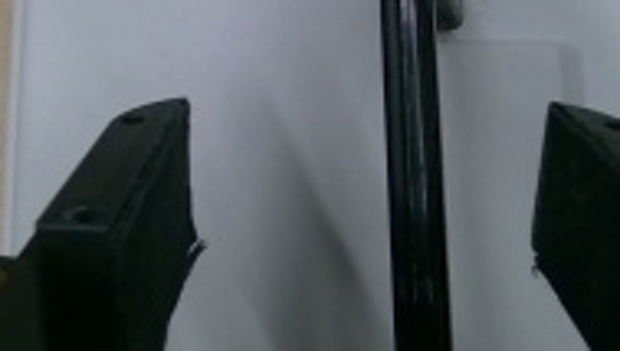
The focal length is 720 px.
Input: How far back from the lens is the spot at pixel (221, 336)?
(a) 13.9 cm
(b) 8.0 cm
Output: a
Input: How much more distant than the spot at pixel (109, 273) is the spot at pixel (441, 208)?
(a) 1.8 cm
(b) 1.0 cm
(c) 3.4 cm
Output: c
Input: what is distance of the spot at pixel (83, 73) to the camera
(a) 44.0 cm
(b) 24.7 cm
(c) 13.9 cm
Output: c
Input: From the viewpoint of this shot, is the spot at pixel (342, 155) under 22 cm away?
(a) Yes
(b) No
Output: a
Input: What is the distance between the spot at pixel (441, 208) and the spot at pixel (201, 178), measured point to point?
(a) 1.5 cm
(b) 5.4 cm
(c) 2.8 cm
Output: b
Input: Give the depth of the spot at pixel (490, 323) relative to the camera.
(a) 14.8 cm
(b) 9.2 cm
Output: a
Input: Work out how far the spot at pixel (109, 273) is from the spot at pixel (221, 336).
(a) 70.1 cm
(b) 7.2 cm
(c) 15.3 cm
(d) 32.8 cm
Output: b
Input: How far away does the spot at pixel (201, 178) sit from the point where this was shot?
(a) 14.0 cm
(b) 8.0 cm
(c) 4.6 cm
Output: a
